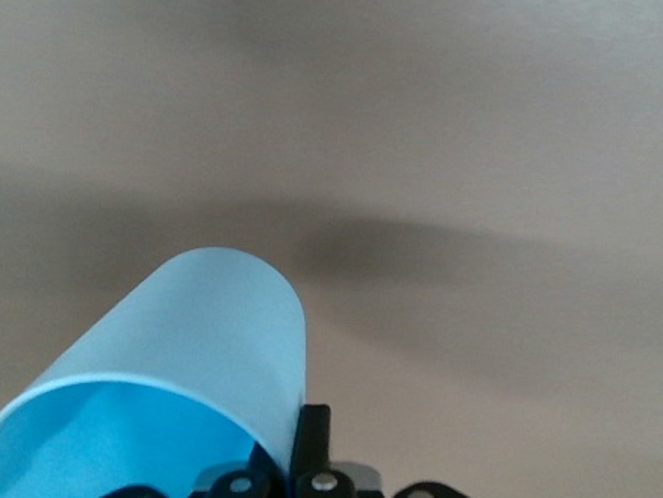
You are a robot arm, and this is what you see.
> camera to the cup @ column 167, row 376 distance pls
About 13.4 cm.
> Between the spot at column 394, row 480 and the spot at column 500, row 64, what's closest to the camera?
the spot at column 500, row 64
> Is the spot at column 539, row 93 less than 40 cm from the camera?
yes
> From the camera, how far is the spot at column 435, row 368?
I'd say 26.7 cm.
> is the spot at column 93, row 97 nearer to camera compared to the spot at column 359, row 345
yes
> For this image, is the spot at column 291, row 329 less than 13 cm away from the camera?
no
